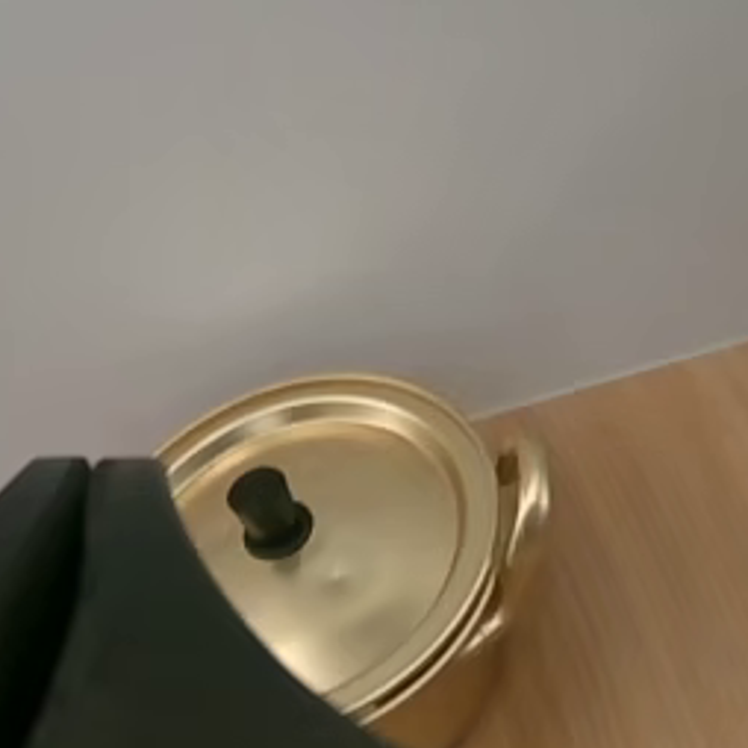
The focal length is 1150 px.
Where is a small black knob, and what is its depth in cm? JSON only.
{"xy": [275, 510], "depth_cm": 42.1}
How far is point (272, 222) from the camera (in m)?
0.488
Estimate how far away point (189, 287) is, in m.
0.508
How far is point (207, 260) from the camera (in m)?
0.500
